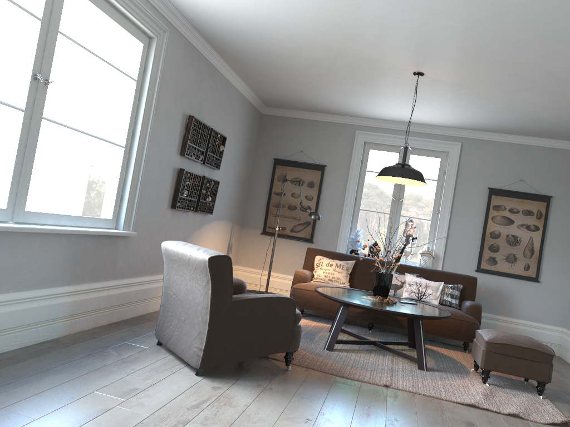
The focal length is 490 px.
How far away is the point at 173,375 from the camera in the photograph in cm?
310

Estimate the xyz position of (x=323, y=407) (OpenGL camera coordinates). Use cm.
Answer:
(23, -119, -297)

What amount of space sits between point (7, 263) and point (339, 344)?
297cm

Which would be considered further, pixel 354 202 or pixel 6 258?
pixel 354 202

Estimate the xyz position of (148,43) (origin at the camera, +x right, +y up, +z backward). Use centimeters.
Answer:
(-116, 142, -418)

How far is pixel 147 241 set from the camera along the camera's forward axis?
15.0 feet

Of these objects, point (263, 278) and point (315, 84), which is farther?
point (263, 278)

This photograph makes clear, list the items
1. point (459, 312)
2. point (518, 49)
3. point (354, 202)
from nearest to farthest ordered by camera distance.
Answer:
point (518, 49) → point (459, 312) → point (354, 202)

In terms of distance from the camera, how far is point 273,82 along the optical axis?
5985mm

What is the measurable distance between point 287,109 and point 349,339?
3595 millimetres

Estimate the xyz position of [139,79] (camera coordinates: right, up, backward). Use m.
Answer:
(-1.21, 1.09, -4.10)

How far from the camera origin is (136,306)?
14.7ft

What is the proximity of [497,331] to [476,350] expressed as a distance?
257 millimetres

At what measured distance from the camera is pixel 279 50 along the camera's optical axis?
15.9 feet

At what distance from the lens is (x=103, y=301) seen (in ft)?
13.0

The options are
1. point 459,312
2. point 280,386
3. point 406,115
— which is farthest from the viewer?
point 406,115

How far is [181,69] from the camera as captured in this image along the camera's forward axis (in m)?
4.70

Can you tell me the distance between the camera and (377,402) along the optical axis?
3.22 metres

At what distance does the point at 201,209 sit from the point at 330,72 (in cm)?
207

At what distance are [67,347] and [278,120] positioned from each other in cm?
481

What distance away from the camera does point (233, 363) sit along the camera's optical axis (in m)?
3.55

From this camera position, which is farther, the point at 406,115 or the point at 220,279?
the point at 406,115

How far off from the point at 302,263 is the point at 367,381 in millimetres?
3503
